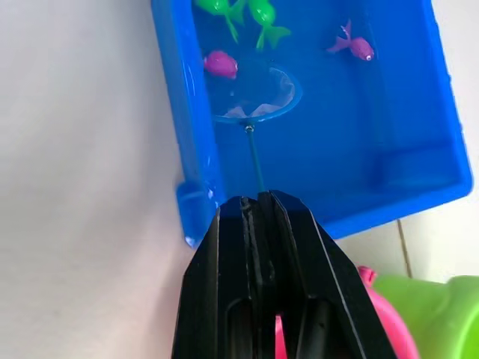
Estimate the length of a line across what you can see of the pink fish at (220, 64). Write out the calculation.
Real size ≈ 1.7 cm
Endpoints: (217, 76), (224, 52)
Apparent size = √((224 − 217)² + (76 − 52)²) = 25 px
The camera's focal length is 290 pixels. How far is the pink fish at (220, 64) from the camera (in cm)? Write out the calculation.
Distance = focal length × real size / apparent size = 290 × 1.7 / 25 = 19.7 cm
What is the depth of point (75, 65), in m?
0.181
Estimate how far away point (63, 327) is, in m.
0.165
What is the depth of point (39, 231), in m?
0.163
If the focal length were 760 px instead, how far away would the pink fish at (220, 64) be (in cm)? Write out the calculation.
Distance = focal length × real size / apparent size = 760 × 1.7 / 25 = 51.7 cm
